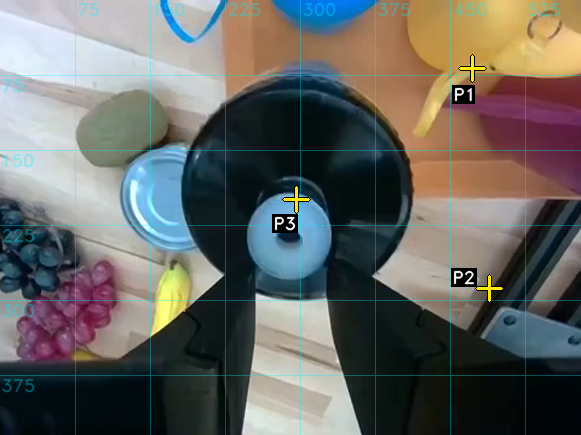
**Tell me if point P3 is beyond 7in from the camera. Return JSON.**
{"estimate": false}

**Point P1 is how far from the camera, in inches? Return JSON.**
{"estimate_in": 7.1}

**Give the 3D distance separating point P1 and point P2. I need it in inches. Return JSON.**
{"estimate_in": 9.4}

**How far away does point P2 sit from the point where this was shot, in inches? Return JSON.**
{"estimate_in": 14.1}

